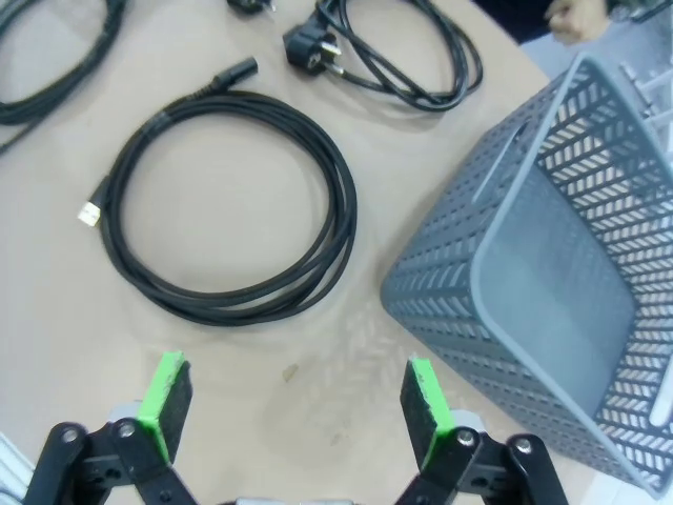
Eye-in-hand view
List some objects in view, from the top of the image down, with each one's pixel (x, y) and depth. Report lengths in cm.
- black power cord: [309, 46]; 24.2 cm
- black power cord: [29, 112]; 20.0 cm
- gray plastic basket: [542, 275]; 30.7 cm
- black power cord: [293, 291]; 24.4 cm

